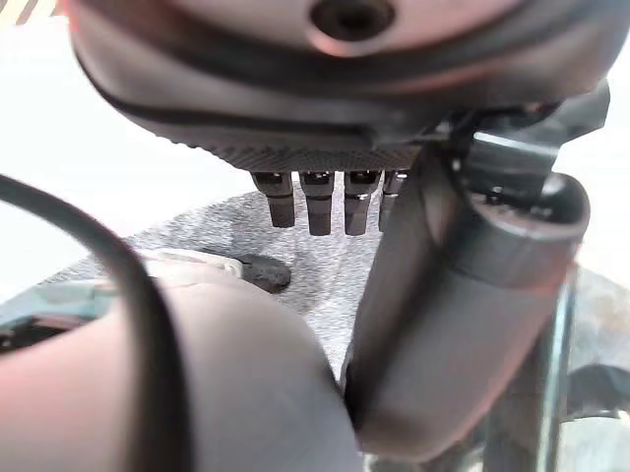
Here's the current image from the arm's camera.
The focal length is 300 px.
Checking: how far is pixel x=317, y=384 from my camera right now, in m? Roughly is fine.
~0.09 m.
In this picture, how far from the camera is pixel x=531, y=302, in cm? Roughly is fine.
~6 cm.
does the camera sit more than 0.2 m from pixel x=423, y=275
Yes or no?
No.
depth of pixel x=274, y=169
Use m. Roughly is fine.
~0.09 m.
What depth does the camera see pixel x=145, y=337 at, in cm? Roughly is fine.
~9 cm.
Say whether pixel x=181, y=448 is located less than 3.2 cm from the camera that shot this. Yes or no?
No.
